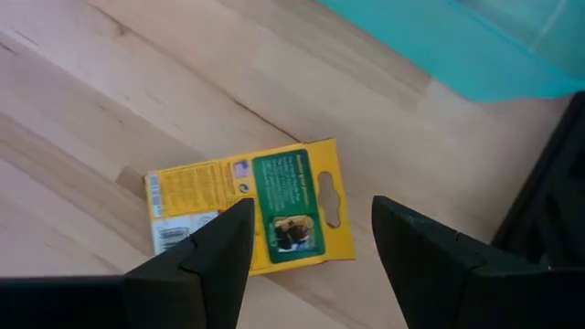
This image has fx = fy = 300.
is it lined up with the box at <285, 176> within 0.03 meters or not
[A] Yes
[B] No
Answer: A
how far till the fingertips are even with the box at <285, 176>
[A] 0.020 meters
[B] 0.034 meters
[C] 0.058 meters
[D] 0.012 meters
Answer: C
